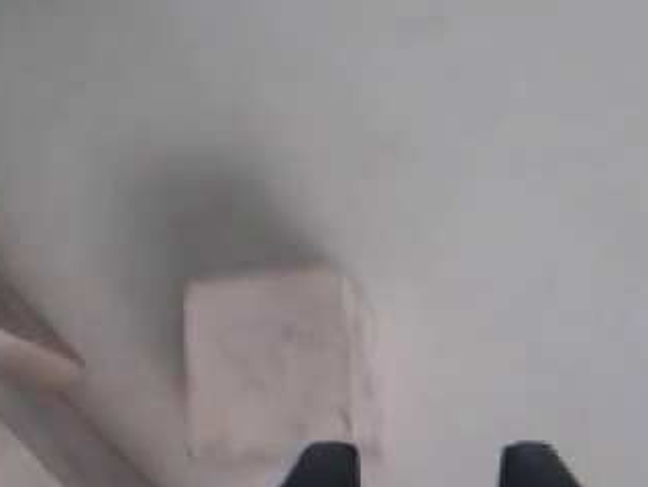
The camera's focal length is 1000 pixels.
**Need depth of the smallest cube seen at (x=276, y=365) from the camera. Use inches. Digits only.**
9.2

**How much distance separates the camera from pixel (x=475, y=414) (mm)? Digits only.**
256

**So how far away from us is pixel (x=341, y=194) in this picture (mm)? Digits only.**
283

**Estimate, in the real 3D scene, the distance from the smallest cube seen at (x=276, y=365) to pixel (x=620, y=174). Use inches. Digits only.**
4.2

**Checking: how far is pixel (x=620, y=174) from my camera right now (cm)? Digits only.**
26.4

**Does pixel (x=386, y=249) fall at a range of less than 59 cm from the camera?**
yep

